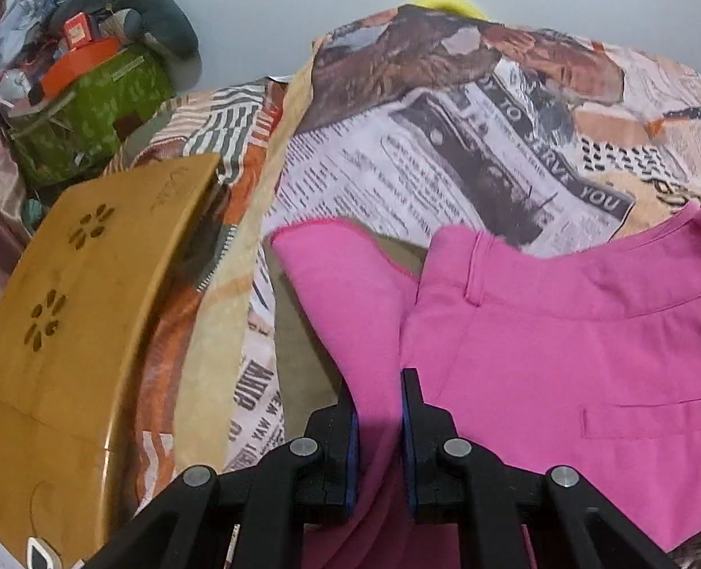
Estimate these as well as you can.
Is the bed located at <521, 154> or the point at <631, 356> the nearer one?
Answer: the point at <631, 356>
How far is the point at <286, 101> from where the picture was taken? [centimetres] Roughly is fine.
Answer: 41 cm
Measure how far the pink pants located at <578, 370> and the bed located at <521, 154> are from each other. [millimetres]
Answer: 239 mm
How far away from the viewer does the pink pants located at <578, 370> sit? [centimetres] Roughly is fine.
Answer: 12 cm
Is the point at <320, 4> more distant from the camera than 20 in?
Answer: yes
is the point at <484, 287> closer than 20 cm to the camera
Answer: yes
